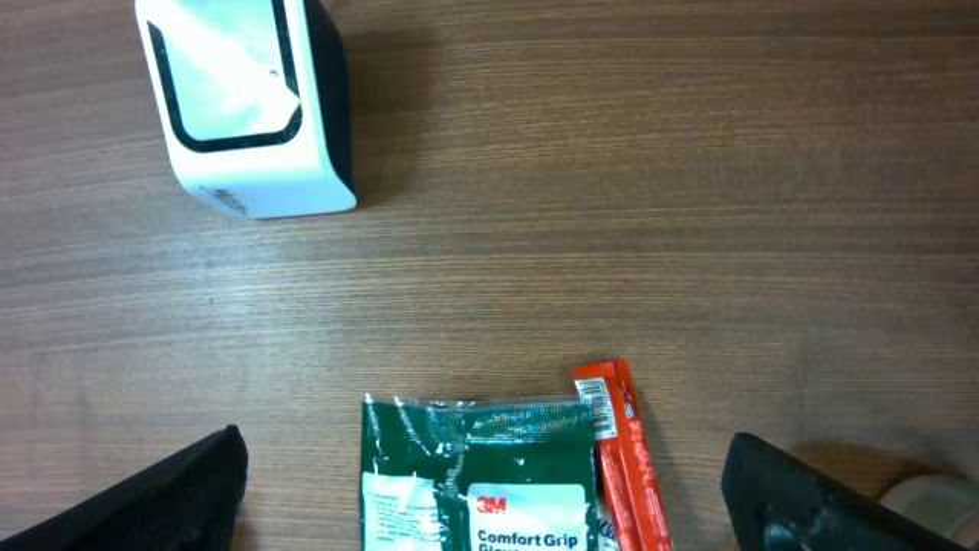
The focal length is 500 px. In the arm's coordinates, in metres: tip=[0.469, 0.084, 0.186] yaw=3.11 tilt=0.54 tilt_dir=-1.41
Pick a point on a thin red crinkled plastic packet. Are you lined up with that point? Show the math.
Thin red crinkled plastic packet: at (603, 380)
Spot straight below the gripper: (523, 368)
Error right in the image: about 0.044 m
Error up in the image: about -0.005 m
Image right, in the arm's axes = (cos(yaw), sin(yaw)) = (cos(3.11), sin(3.11)) = (-1.000, 0.032)
Image up, in the arm's axes = (-sin(yaw), cos(yaw)) = (-0.032, -1.000)
Move = error right * image right + error up * image up = 0.044 * (-1.000, 0.032) + (-0.005) * (-0.032, -1.000) = (-0.044, 0.006) m
Target = tip + move = (0.469, 0.084) + (-0.044, 0.006) = (0.425, 0.090) m
Distance to move = sqrt((-0.044)^2 + 0.006^2) = 0.044 m
Lined up (within 0.02 m)? 0.044 >= 0.02, so no
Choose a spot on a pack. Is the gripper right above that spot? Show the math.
Pack: at (478, 467)
Spot straight below the gripper: (523, 368)
Error right in the image: about -0.022 m
Error up in the image: about -0.050 m
Image right, in the arm's axes = (cos(yaw), sin(yaw)) = (cos(3.11), sin(3.11)) = (-1.000, 0.032)
Image up, in the arm's axes = (-sin(yaw), cos(yaw)) = (-0.032, -1.000)
Move = error right * image right + error up * image up = -0.022 * (-1.000, 0.032) + (-0.050) * (-0.032, -1.000) = (0.024, 0.049) m
Target = tip + move = (0.469, 0.084) + (0.024, 0.049) = (0.493, 0.133) m
Distance to move = sqrt(0.024^2 + 0.049^2) = 0.055 m
Lined up (within 0.02 m)? 0.055 >= 0.02, so no
